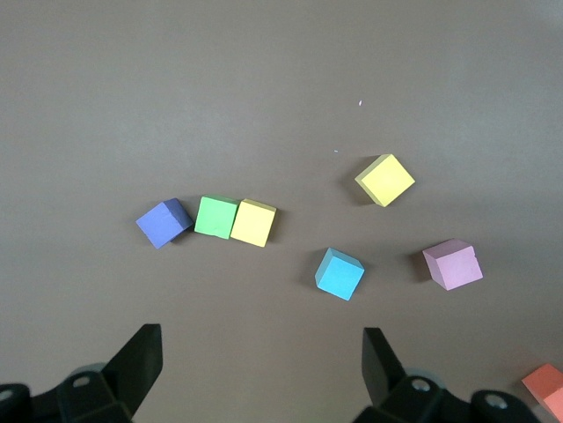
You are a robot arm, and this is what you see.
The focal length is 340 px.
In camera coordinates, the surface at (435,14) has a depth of 22 in.
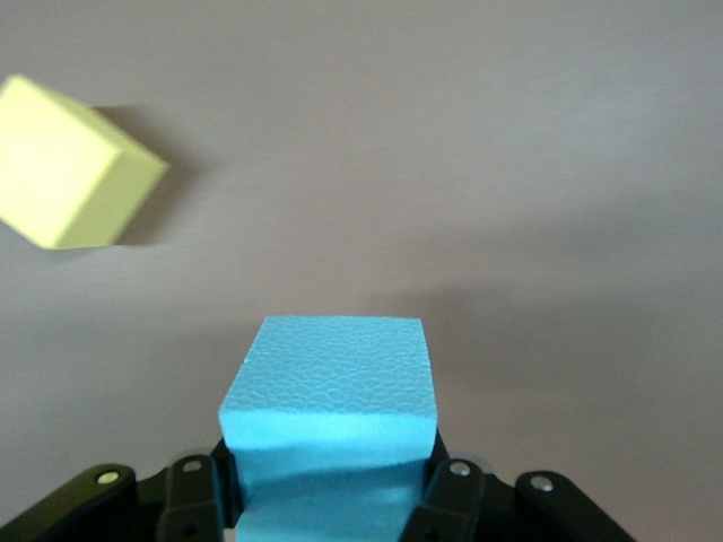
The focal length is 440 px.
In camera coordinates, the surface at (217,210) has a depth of 11 in.
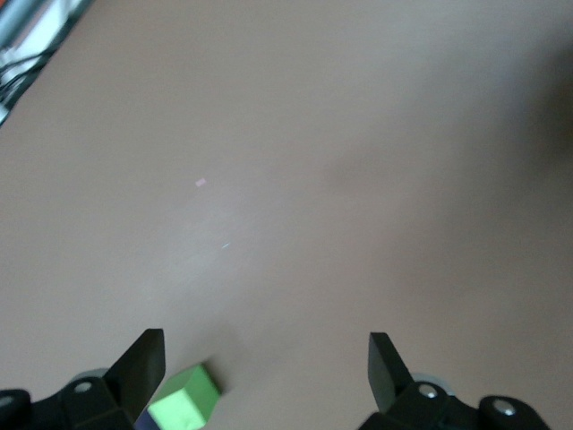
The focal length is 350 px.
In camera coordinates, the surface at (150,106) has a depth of 18 in.
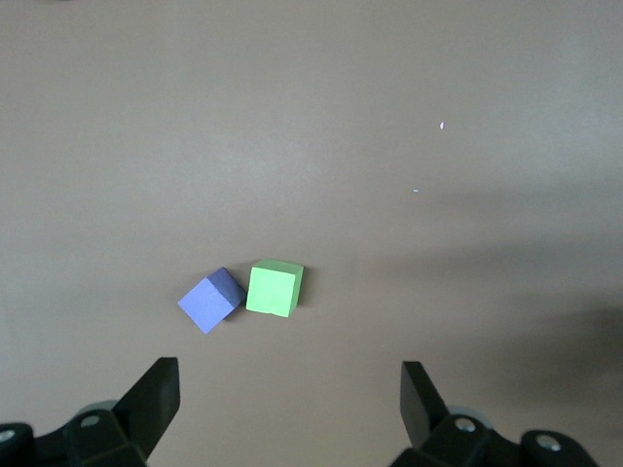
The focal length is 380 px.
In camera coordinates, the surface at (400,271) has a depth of 21 in.
